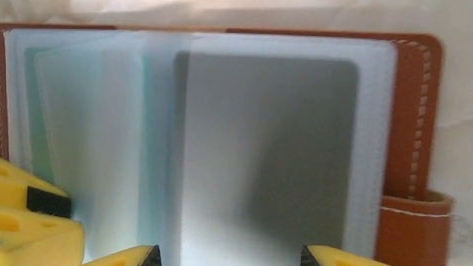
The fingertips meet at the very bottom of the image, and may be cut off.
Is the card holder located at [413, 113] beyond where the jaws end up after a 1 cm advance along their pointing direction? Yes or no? Yes.
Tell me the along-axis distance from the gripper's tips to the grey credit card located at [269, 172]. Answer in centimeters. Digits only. 2.1
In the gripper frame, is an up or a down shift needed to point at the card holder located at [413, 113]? up
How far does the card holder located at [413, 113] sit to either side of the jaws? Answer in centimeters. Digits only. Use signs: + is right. 4.7
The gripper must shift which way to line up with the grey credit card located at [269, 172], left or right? right
